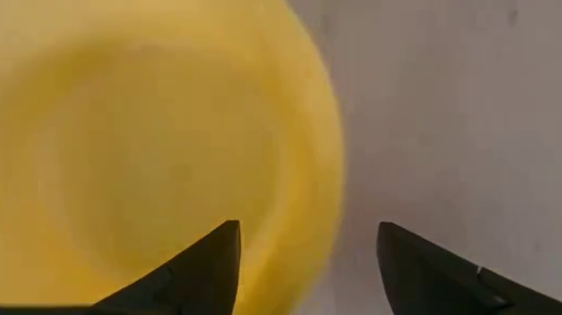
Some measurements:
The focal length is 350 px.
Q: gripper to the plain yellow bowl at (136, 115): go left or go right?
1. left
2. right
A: 1.
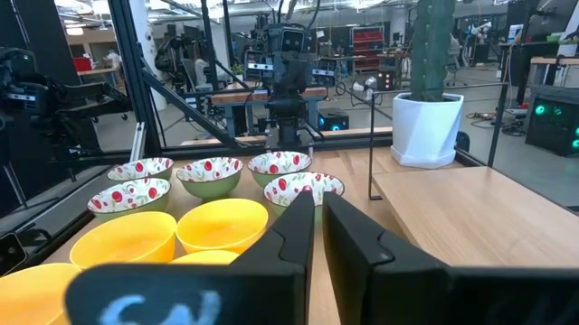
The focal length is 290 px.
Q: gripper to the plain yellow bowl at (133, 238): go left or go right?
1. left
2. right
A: 1.
